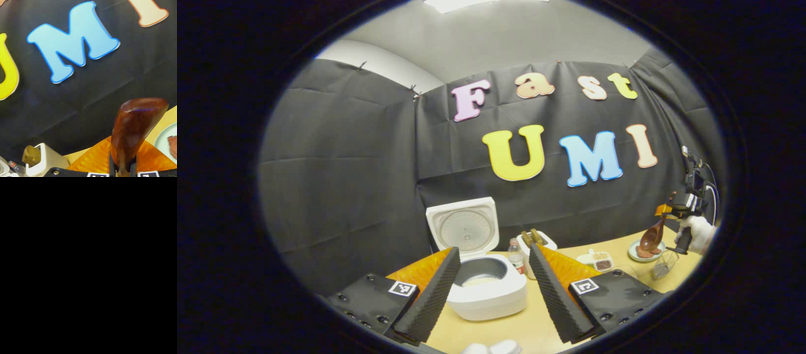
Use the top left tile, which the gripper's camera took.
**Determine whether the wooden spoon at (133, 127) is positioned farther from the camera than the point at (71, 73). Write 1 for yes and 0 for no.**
0

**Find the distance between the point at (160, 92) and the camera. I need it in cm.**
55.7 centimeters from the camera.

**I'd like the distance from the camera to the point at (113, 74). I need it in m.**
0.564 meters.

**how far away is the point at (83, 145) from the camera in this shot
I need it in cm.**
Depth: 64.9 centimeters.

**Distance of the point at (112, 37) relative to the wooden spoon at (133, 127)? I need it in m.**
It's about 0.540 meters.

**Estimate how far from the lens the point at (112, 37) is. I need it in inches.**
20.9 inches or so.

